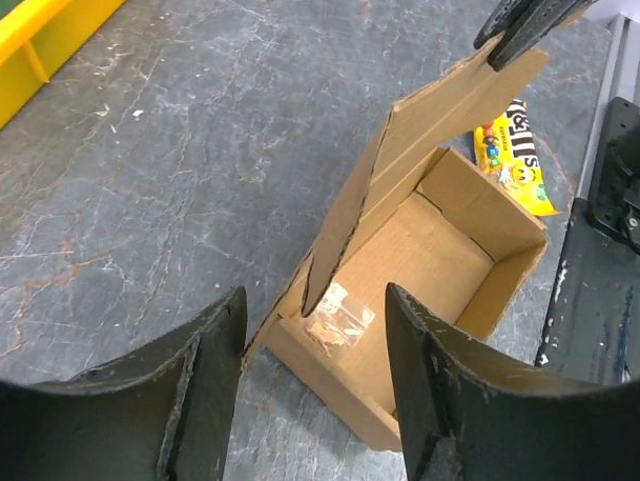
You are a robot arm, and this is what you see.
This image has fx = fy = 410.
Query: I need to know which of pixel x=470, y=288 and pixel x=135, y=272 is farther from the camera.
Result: pixel x=470, y=288
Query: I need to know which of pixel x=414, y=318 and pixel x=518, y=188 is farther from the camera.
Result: pixel x=518, y=188
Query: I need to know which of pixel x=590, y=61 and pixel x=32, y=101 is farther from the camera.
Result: pixel x=590, y=61
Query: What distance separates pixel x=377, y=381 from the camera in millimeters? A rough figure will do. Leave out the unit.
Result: 259
